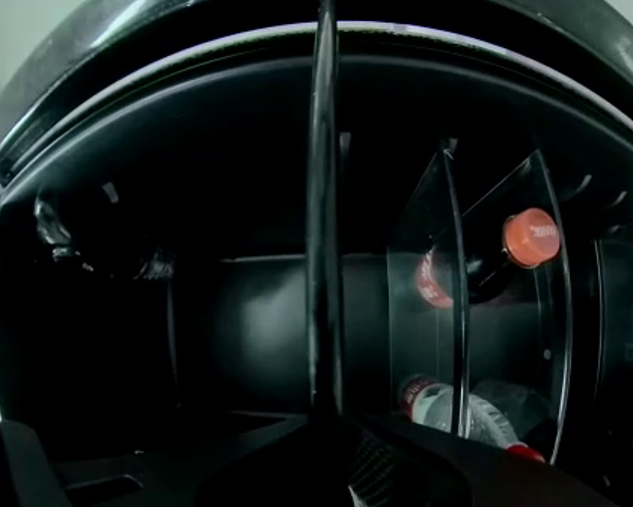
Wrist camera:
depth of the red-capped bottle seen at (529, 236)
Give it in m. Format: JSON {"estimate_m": 0.091}
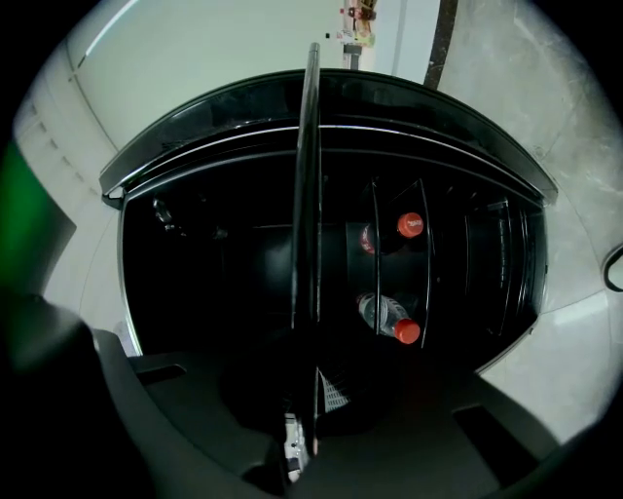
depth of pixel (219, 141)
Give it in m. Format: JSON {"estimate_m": 0.128}
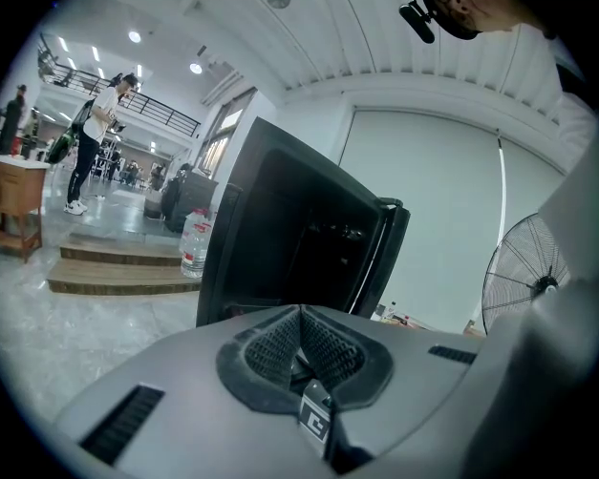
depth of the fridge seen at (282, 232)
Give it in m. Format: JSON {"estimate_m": 0.584}
